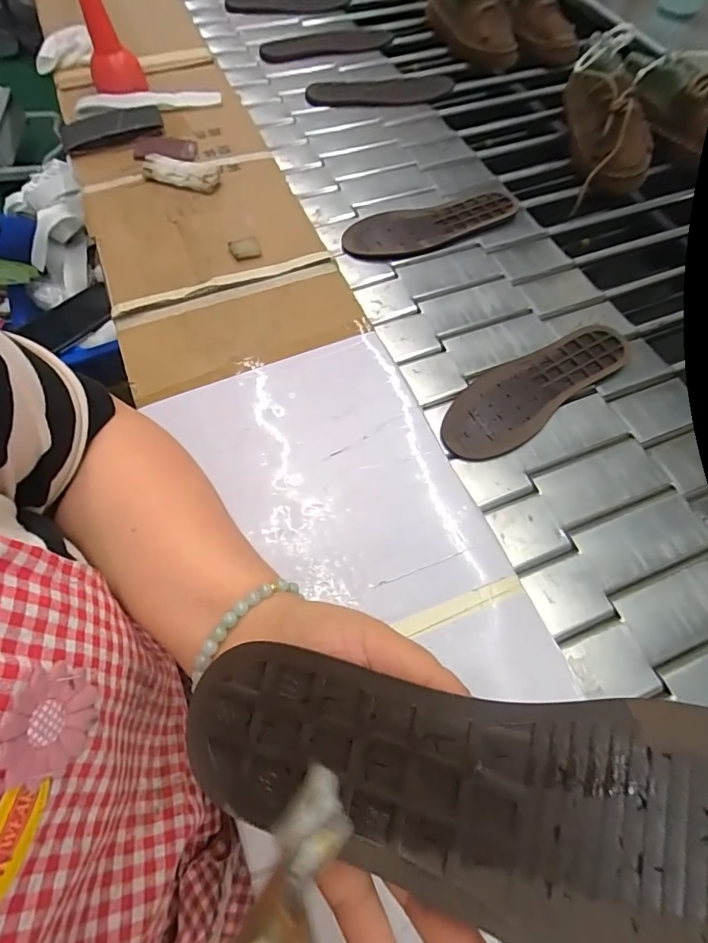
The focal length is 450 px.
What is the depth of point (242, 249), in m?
0.516
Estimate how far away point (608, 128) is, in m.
0.618
